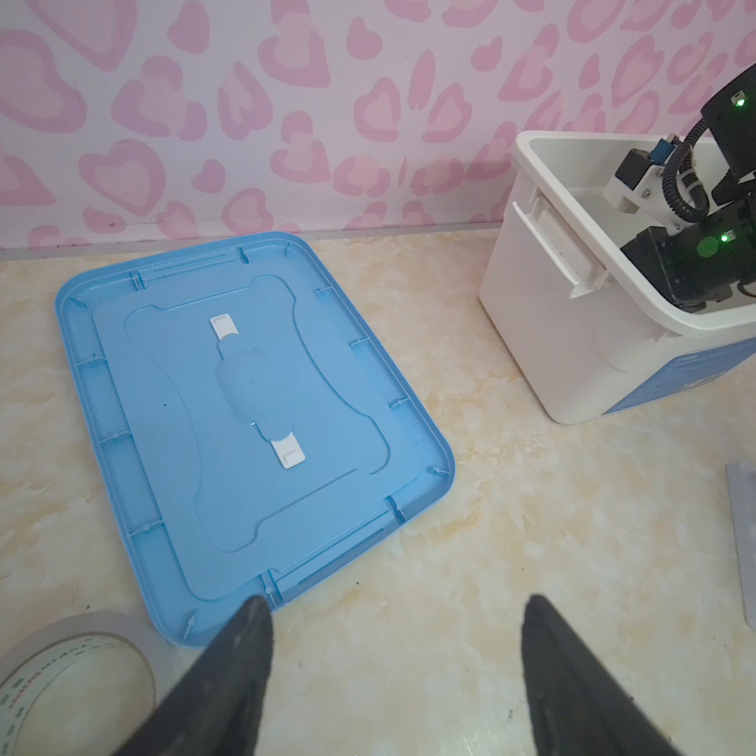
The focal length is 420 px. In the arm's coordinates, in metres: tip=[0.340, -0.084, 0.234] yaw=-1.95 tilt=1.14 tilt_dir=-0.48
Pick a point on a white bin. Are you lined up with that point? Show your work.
White bin: pixel (608, 350)
Where the gripper would land if lowered vertically: (315, 696)
Error right in the picture ≈ 0.205 m
Error up in the picture ≈ 0.208 m
Picture right, in the arm's axes = (cos(yaw), sin(yaw)) = (cos(-1.95), sin(-1.95)) = (-0.370, -0.929)
Picture up, in the arm's axes = (-sin(yaw), cos(yaw)) = (0.929, -0.370)
Move = error right * picture right + error up * picture up = 0.205 * (-0.370, -0.929) + 0.208 * (0.929, -0.370) = (0.117, -0.267) m
Target = tip + move = (0.340, -0.084) + (0.117, -0.267) = (0.457, -0.351) m
Length of the move = sqrt(0.117^2 + (-0.267)^2) = 0.292 m
Lined up (within 0.02 m)? 0.292 >= 0.02, so no
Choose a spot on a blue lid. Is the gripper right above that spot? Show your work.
Blue lid: pixel (272, 450)
Where the gripper would land if lowered vertically: (315, 696)
Error right in the picture ≈ -0.051 m
Error up in the picture ≈ 0.156 m
Picture right, in the arm's axes = (cos(yaw), sin(yaw)) = (cos(-1.95), sin(-1.95)) = (-0.370, -0.929)
Picture up, in the arm's axes = (-sin(yaw), cos(yaw)) = (0.929, -0.370)
Move = error right * picture right + error up * picture up = -0.051 * (-0.370, -0.929) + 0.156 * (0.929, -0.370) = (0.164, -0.010) m
Target = tip + move = (0.340, -0.084) + (0.164, -0.010) = (0.504, -0.094) m
Length of the move = sqrt(0.164^2 + (-0.010)^2) = 0.164 m
Lined up (within 0.02 m)? 0.164 >= 0.02, so no
